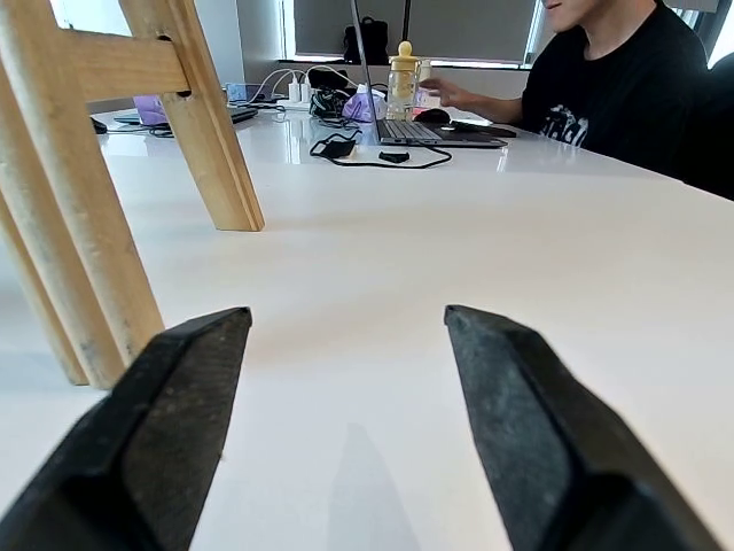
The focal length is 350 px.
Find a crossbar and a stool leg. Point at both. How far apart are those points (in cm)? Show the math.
Crossbar: at (115, 63), depth ≈ 15.2 cm
Stool leg: at (80, 218), depth ≈ 11.5 cm
Offset across the image ≈ 7.8 cm
Depth offset = 15.2 - 11.5 = 3.7 cm
Total distance = √(offset across the image² + depth offset²) = √(7.8² + 3.7²) = 8.6 cm
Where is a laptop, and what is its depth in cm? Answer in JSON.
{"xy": [429, 133], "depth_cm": 76.8}
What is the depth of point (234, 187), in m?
0.256
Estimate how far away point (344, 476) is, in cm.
11.2
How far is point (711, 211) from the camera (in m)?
0.386
